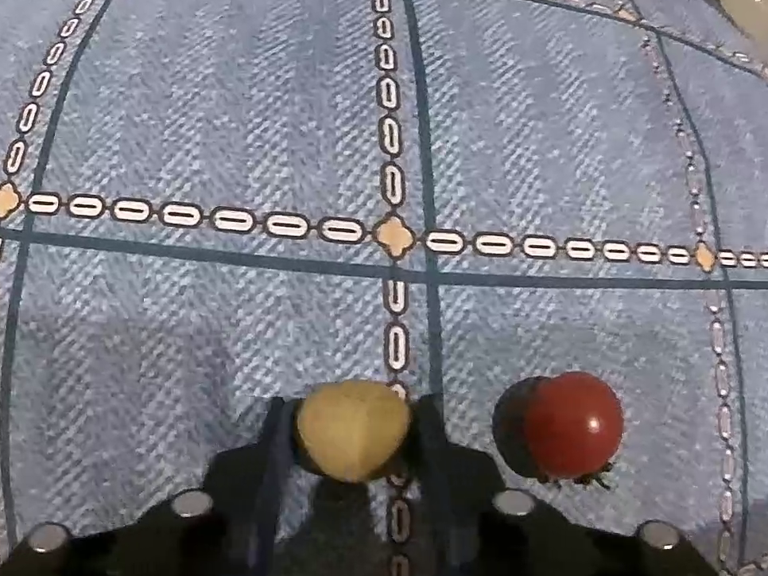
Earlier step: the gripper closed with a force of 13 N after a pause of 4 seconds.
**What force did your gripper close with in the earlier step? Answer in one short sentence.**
The gripper closed with a force of 13 N.

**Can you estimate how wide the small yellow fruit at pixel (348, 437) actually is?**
2.7 cm

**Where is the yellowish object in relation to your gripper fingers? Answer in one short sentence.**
The yellowish object is between your two gripper fingers.

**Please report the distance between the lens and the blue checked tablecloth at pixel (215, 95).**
15.0 cm

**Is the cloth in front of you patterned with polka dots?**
No, it has a checked pattern of lines.

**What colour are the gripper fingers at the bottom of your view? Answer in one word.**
Black

